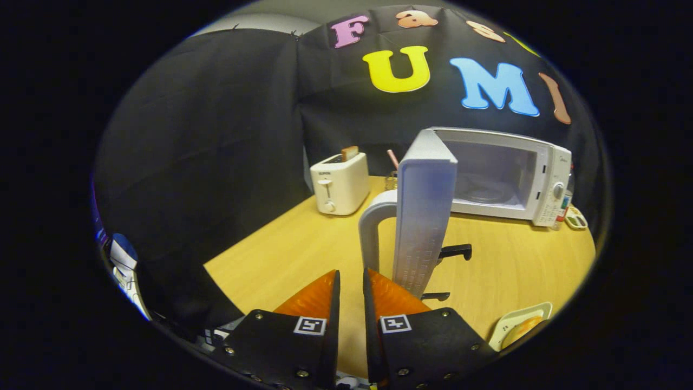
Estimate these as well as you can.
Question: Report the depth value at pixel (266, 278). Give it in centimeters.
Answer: 30.9 cm

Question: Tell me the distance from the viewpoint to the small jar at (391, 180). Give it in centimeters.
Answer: 58.4 cm

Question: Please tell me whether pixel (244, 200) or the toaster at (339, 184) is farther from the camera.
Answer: Pixel (244, 200)

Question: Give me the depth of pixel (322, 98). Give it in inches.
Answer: 30.3 in

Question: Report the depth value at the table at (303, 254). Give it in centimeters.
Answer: 37.9 cm

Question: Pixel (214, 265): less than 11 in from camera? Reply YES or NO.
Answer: NO

